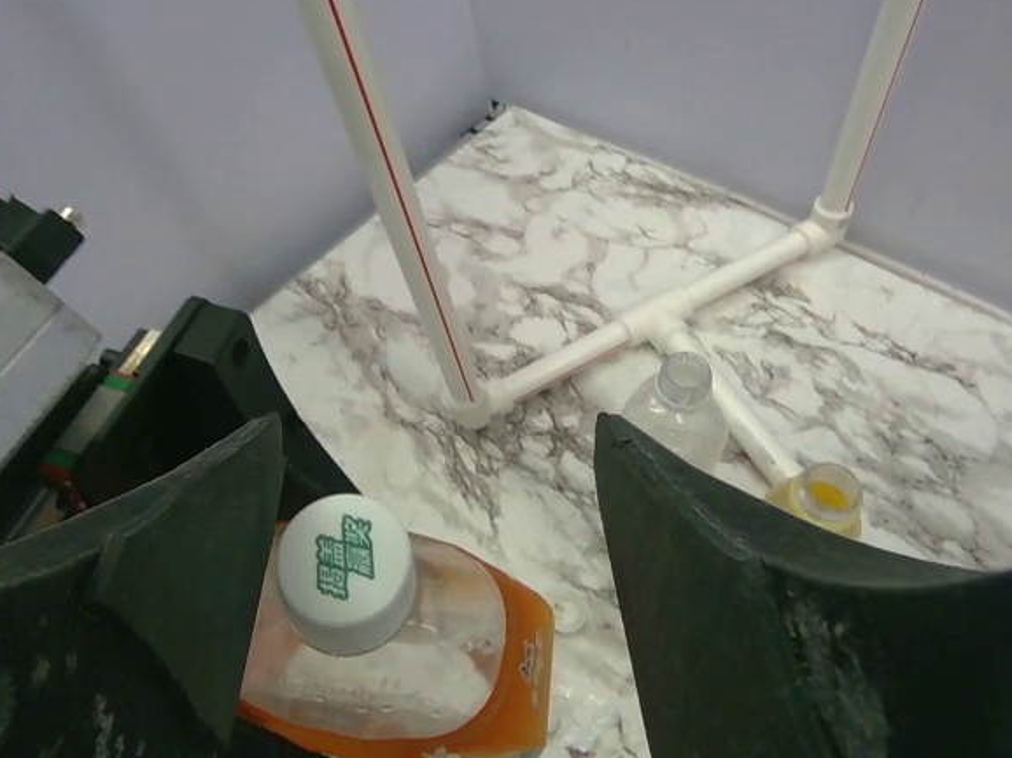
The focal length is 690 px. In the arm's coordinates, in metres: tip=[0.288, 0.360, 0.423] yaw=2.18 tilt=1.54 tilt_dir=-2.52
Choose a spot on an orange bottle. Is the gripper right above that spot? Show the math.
Orange bottle: at (396, 648)
Spot straight below the gripper: (559, 739)
Gap right in the image: about -0.020 m
Gap up in the image: about -0.031 m (as if seen from straight overhead; perspective puts the point's pixel above the landing spot)
Image right, in the arm's axes = (cos(yaw), sin(yaw)) = (cos(2.18), sin(2.18)) = (-0.572, 0.820)
Image up, in the arm's axes = (-sin(yaw), cos(yaw)) = (-0.820, -0.572)
Move = gap right * image right + gap up * image up = -0.020 * (-0.572, 0.820) + (-0.031) * (-0.820, -0.572) = (0.037, 0.001) m
Target = tip + move = (0.288, 0.360) + (0.037, 0.001) = (0.325, 0.361) m
Distance to move = sqrt(0.037^2 + 0.001^2) = 0.037 m
Lined up (within 0.02 m)? 0.037 >= 0.02, so no
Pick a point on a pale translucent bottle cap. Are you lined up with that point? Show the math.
Pale translucent bottle cap: at (685, 380)
Spot straight below the gripper: (559, 739)
Gap right in the image: about 0.093 m
Gap up in the image: about 0.135 m
Image right, in the arm's axes = (cos(yaw), sin(yaw)) = (cos(2.18), sin(2.18)) = (-0.572, 0.820)
Image up, in the arm's axes = (-sin(yaw), cos(yaw)) = (-0.820, -0.572)
Move = gap right * image right + gap up * image up = 0.093 * (-0.572, 0.820) + 0.135 * (-0.820, -0.572) = (-0.164, -0.001) m
Target = tip + move = (0.288, 0.360) + (-0.164, -0.001) = (0.124, 0.359) m
Distance to move = sqrt((-0.164)^2 + (-0.001)^2) = 0.164 m
Lined up (within 0.02 m)? 0.164 >= 0.02, so no
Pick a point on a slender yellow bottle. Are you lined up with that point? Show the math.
Slender yellow bottle: at (825, 496)
Spot straight below the gripper: (559, 739)
Gap right in the image: about 0.145 m
Gap up in the image: about 0.066 m
Image right, in the arm's axes = (cos(yaw), sin(yaw)) = (cos(2.18), sin(2.18)) = (-0.572, 0.820)
Image up, in the arm's axes = (-sin(yaw), cos(yaw)) = (-0.820, -0.572)
Move = gap right * image right + gap up * image up = 0.145 * (-0.572, 0.820) + 0.066 * (-0.820, -0.572) = (-0.137, 0.081) m
Target = tip + move = (0.288, 0.360) + (-0.137, 0.081) = (0.151, 0.441) m
Distance to move = sqrt((-0.137)^2 + 0.081^2) = 0.159 m
Lined up (within 0.02 m)? 0.159 >= 0.02, so no
